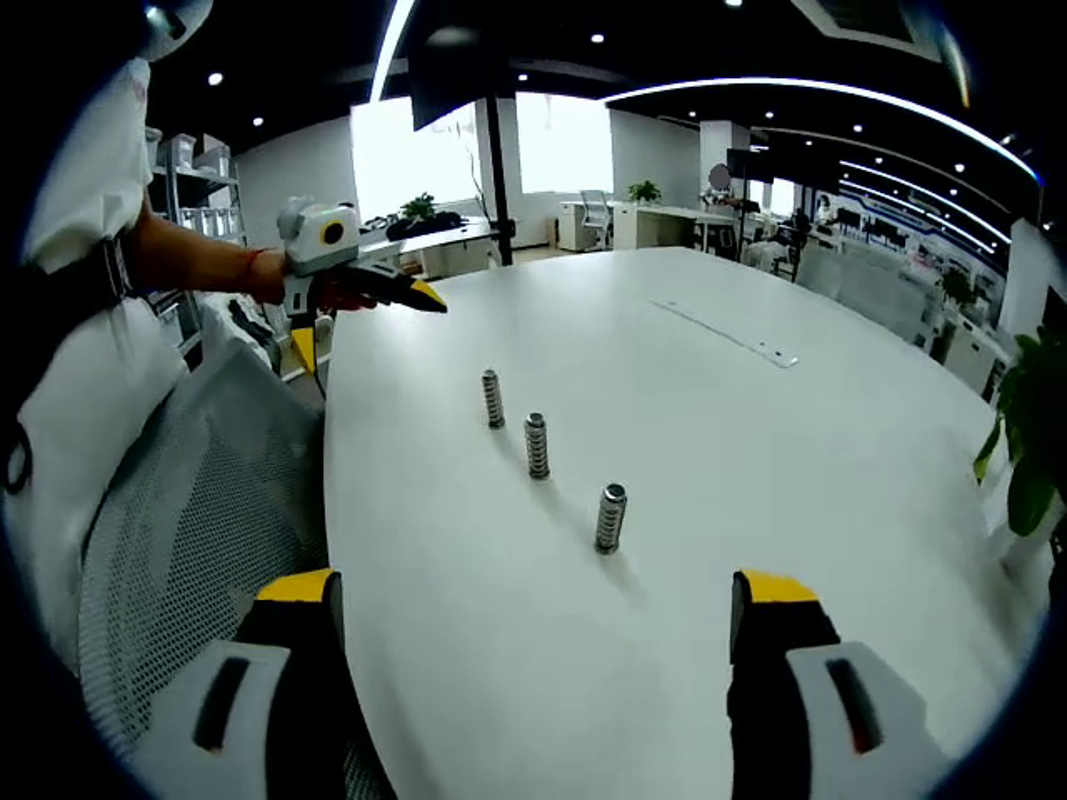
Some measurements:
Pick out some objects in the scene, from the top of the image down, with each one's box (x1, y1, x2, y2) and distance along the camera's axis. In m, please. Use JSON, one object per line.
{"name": "green potted plant", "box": [629, 180, 662, 203], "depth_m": 3.697}
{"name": "white office chair", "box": [580, 190, 612, 250], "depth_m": 4.114}
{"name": "green potted plant", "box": [402, 193, 437, 220], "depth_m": 2.686}
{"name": "white desk", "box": [610, 202, 739, 250], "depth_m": 3.443}
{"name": "white desk", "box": [557, 202, 599, 252], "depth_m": 4.502}
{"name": "white desk", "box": [360, 217, 495, 278], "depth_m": 2.839}
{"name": "white desk", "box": [325, 248, 1039, 800], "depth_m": 0.271}
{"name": "metal spring", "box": [482, 370, 505, 428], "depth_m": 0.308}
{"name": "metal spring", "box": [525, 413, 550, 480], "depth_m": 0.253}
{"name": "metal spring", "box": [595, 483, 627, 553], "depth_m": 0.196}

